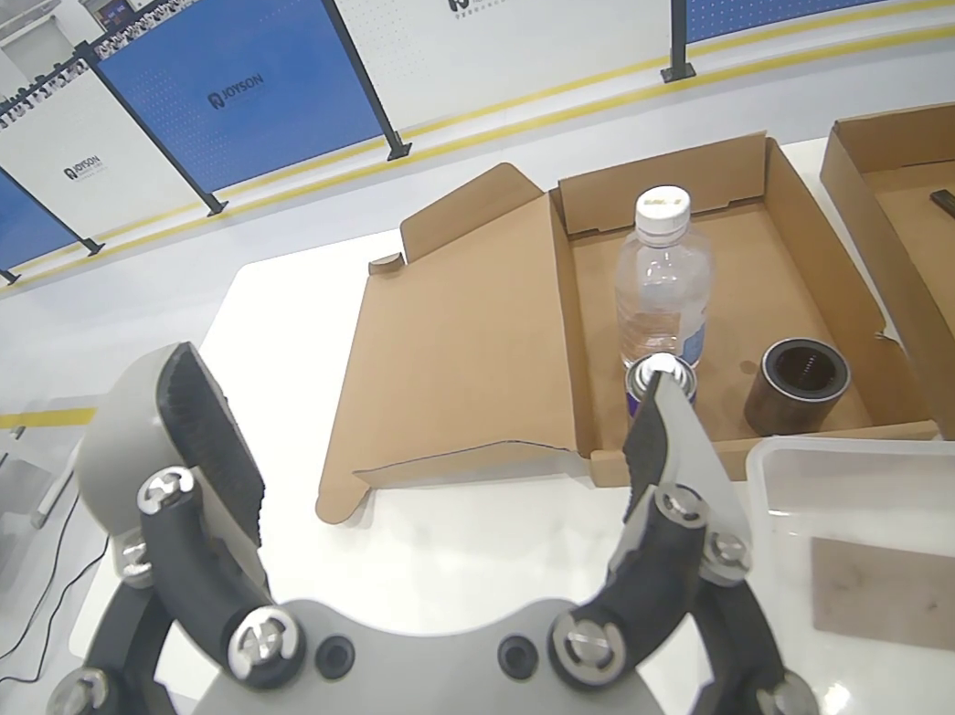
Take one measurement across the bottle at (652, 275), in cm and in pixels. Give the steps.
True size ≈ 6.1 cm
Opposite edges: (616, 275), (713, 275)
Size in the image = 713 - 616 = 97 px
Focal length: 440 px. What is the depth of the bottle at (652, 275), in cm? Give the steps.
Distance from the camera = focal length · true size / size in the image = 440 · 6.1 / 97 = 27.7 cm
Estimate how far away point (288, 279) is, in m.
0.697
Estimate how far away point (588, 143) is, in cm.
194.5
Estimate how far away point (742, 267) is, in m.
0.415
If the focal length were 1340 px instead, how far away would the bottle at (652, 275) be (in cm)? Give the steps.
Distance from the camera = focal length · true size / size in the image = 1340 · 6.1 / 97 = 84.3 cm
